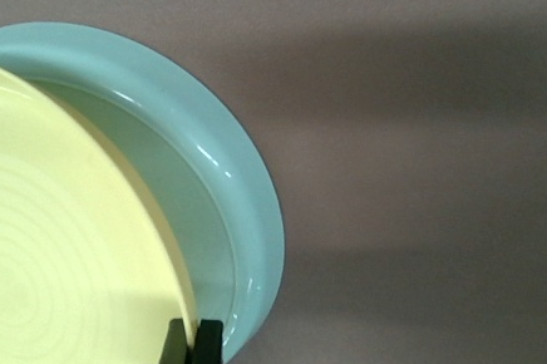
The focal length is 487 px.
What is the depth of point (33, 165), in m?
0.170
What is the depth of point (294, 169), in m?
0.193
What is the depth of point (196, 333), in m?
0.147
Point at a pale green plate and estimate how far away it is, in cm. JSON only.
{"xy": [217, 173], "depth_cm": 18.0}
